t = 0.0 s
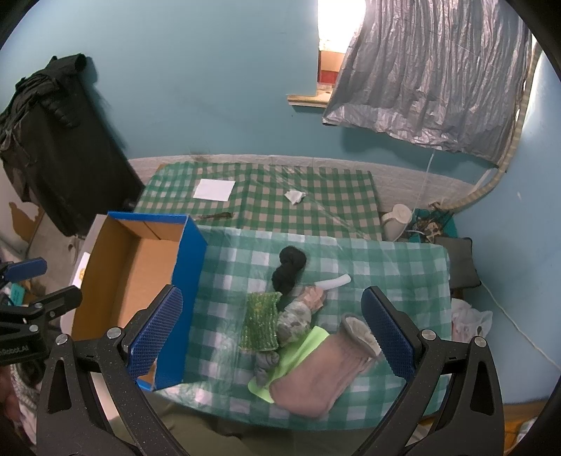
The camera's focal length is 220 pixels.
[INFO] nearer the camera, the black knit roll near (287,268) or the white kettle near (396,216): The black knit roll
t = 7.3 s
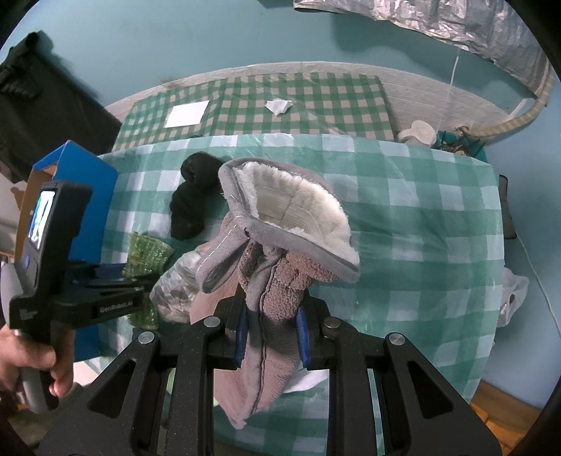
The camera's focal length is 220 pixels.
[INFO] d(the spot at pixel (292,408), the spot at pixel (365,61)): 36.2 inches
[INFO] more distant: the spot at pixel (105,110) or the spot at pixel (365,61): The spot at pixel (105,110)
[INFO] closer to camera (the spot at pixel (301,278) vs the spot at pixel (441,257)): The spot at pixel (301,278)
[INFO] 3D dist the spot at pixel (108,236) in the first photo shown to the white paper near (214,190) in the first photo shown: 25.0 inches
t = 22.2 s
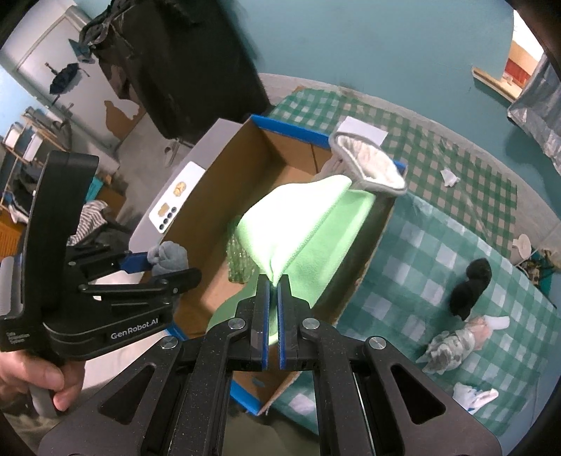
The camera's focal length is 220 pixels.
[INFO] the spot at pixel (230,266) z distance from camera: 12.5 inches
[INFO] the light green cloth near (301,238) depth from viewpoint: 5.0 inches
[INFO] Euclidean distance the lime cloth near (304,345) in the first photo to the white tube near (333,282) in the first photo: 5.2 inches
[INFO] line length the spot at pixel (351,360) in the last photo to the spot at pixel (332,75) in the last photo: 39.9 inches
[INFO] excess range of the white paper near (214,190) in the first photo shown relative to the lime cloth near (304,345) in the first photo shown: 26.5 inches
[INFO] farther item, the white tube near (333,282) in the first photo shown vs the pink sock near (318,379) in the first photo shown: The white tube
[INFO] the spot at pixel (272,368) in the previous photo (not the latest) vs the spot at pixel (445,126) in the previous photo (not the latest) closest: The spot at pixel (272,368) in the previous photo (not the latest)
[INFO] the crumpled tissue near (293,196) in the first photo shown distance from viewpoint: 36.0 inches
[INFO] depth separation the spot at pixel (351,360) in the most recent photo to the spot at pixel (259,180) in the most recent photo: 12.3 inches
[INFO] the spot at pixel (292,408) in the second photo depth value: 6.5 inches
